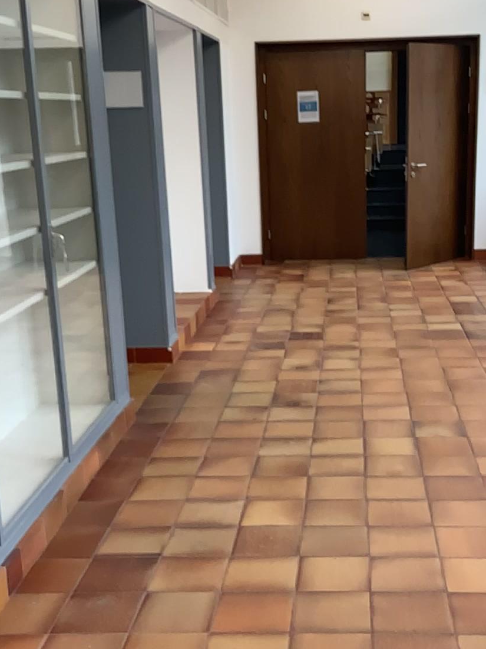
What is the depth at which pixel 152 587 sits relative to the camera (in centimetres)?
312

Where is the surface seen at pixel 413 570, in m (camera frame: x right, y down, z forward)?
(0.57, 0.82, 3.13)

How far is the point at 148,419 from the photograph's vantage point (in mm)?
4802

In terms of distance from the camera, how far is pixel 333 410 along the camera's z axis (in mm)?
4801

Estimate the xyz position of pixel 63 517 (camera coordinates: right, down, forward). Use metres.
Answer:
(-0.69, 0.74, 3.69)

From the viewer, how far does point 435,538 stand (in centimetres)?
335

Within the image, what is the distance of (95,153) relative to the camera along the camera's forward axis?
4639mm

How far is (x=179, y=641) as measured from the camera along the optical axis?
2.79 meters

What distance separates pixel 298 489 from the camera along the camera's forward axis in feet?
12.6

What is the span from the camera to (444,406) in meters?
4.76

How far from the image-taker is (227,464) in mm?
4179
